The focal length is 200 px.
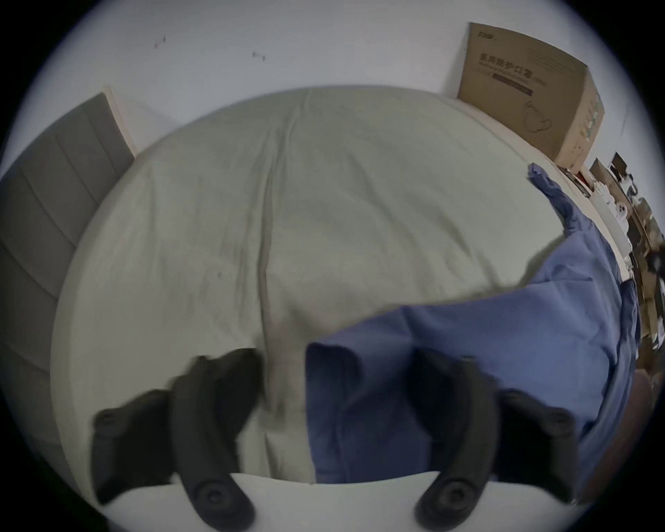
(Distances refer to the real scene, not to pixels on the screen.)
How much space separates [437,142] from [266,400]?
1.178 feet

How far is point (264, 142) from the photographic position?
0.252m

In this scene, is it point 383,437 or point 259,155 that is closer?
point 383,437

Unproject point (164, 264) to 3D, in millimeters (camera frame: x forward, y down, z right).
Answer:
(139, -2, -155)

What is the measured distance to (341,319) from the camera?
0.353 feet

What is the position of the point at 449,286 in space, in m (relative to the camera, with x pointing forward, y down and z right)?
(0.113, 0.013, 0.075)

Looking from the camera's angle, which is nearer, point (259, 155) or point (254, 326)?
point (254, 326)

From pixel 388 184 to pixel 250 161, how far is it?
0.578ft

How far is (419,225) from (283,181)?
0.442ft

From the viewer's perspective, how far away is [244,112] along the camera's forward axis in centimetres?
43.5

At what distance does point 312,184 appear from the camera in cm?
17.6

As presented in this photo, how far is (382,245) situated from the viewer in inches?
5.23

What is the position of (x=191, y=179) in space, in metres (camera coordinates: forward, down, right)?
(0.219, -0.127, -0.206)

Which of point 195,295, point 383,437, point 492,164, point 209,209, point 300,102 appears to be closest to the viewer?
point 383,437

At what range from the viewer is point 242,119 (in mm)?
378

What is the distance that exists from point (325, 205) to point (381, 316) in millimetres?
99

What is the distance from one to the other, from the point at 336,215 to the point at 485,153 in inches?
12.00

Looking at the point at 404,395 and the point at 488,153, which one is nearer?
the point at 404,395

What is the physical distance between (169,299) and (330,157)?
0.214m

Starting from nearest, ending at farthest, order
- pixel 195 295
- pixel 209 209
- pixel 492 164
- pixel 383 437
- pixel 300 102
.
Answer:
pixel 383 437 < pixel 195 295 < pixel 209 209 < pixel 492 164 < pixel 300 102

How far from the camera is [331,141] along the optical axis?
0.759 feet

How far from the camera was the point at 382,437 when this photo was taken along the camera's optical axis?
0.080 m

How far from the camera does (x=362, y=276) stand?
4.77 inches
